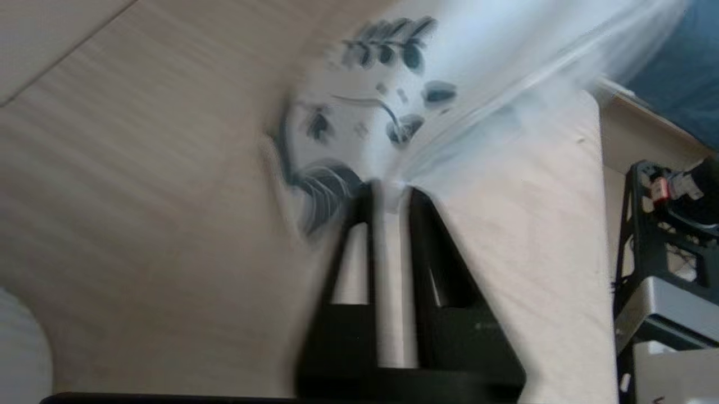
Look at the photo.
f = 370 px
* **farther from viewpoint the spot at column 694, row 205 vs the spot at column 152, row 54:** the spot at column 694, row 205
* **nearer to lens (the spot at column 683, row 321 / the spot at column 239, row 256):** the spot at column 239, row 256
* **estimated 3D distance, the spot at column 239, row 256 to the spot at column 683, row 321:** 513 mm
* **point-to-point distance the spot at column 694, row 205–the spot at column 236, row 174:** 589 mm
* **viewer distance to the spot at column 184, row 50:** 216 mm
